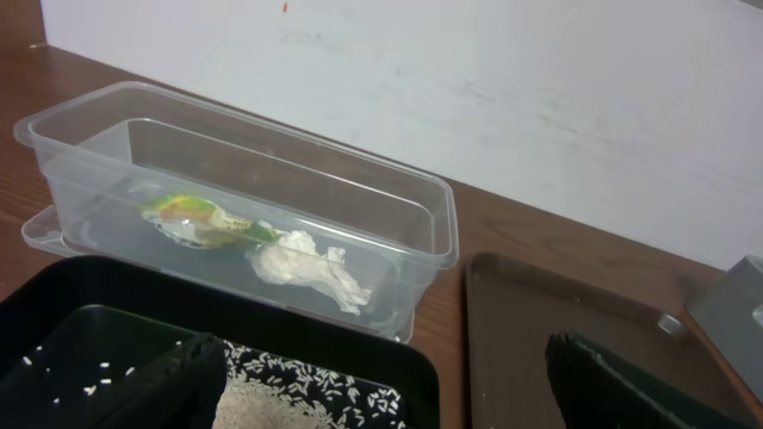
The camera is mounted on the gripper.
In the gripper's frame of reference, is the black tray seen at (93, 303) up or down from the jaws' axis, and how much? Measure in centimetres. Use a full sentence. The TCP, moving up or down in the gripper frame to center on the black tray seen at (93, 303), needs to go 10 centimetres down.
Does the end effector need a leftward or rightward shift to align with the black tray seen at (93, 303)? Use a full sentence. To line up with the black tray seen at (93, 303), the gripper must shift left.
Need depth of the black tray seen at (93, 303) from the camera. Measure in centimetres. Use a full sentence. The range from the camera to the black tray seen at (93, 303) is 27 centimetres.
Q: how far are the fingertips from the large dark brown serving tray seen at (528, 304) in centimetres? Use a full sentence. From the end effector fingertips to the large dark brown serving tray seen at (528, 304) it is 37 centimetres.
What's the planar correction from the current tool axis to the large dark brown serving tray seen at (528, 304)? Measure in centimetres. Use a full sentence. In the tool frame, pointing the fingers straight at the large dark brown serving tray seen at (528, 304) calls for a shift of 16 centimetres to the right and 20 centimetres down.
